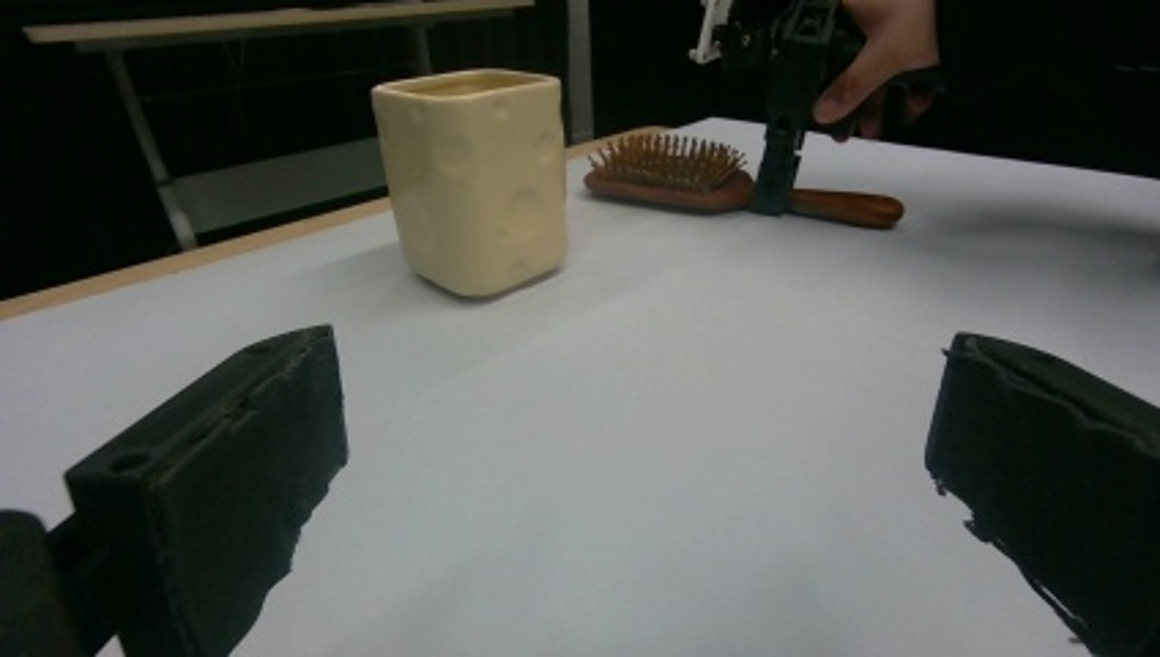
Input: Estimate the true distance between the cream-coloured container located at x=469, y=121 and the hairbrush located at x=679, y=171. Report lengths in meters.
Output: Estimated: 0.216 metres.
Input: To pick up the cream-coloured container located at x=469, y=121, how wide is it across (meters)?
Output: That'd be about 0.098 metres.
Input: From where this photo was taken, how far away is the cream-coloured container located at x=469, y=121 (meters)?
Output: Estimated at 0.285 metres.
